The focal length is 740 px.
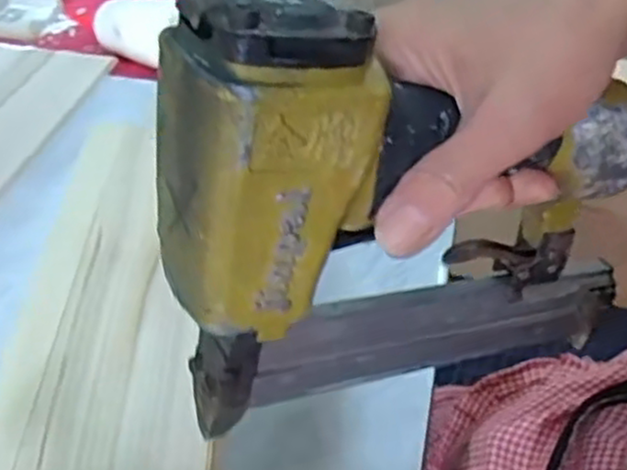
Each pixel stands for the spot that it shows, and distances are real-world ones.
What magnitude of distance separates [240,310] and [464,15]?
12.7cm

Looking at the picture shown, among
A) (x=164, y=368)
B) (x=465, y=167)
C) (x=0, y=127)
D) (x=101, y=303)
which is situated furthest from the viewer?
(x=0, y=127)

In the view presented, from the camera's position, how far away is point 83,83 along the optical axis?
2.066ft

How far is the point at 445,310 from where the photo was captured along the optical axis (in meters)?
0.318

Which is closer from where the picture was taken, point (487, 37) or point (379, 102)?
point (379, 102)

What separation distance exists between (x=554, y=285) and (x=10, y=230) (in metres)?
0.346

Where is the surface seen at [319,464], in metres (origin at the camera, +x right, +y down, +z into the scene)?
(0.003, 0.115, 0.371)

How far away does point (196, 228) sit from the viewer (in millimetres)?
217

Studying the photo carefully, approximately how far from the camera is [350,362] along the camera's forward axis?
29.9 cm

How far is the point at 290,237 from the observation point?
224 mm

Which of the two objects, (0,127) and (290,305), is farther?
(0,127)

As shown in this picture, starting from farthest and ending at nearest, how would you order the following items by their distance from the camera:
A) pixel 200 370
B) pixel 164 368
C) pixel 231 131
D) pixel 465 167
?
pixel 164 368 > pixel 200 370 > pixel 465 167 > pixel 231 131

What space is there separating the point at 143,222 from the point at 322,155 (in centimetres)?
23.0

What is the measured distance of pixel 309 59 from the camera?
0.201 metres

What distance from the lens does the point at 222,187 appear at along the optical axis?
205 mm

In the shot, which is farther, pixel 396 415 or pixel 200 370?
pixel 396 415

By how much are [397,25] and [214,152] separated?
0.308 feet

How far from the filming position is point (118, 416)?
1.034ft

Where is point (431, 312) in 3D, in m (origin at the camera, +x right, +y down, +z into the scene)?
(0.050, 0.033, 0.314)

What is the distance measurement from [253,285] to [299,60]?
7.1 centimetres

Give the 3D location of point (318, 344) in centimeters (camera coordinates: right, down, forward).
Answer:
(0.2, 4.3, 28.9)

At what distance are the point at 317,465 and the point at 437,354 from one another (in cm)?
9.5

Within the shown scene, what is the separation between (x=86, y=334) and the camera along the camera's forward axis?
13.84 inches
